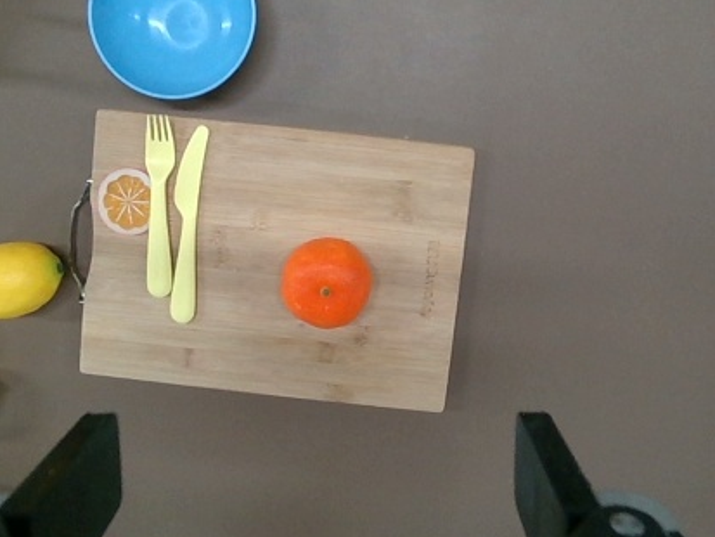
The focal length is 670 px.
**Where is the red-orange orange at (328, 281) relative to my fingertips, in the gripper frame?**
17 mm to the left, 53 mm down and 355 mm forward

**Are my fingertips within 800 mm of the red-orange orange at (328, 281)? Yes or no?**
yes

